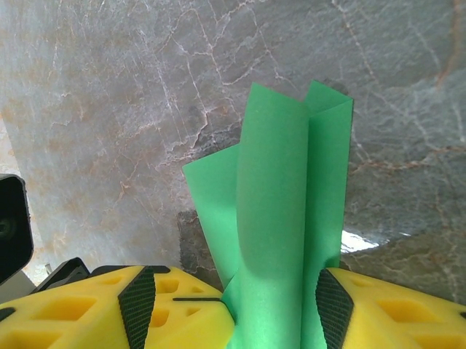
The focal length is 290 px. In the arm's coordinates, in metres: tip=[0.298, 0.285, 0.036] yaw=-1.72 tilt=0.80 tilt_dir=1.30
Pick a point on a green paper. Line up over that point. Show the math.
Green paper: at (284, 219)
Going straight down, the gripper lands at: (241, 276)
Error right in the image ≈ 0.012 m
Error up in the image ≈ 0.025 m
Image right, in the arm's axes = (cos(yaw), sin(yaw)) = (cos(-1.72), sin(-1.72)) = (-0.149, -0.989)
Image up, in the arm's axes = (-sin(yaw), cos(yaw)) = (0.989, -0.149)
Move = error right × image right + error up × image up = 0.012 × (-0.149, -0.989) + 0.025 × (0.989, -0.149) = (0.023, -0.016) m
Goal = tip + move = (0.298, 0.285) + (0.023, -0.016) = (0.321, 0.269) m
Distance to move = √(0.023² + (-0.016)²) = 0.028 m
Already lined up (within 0.02 m)? 0.028 ≥ 0.02, so no
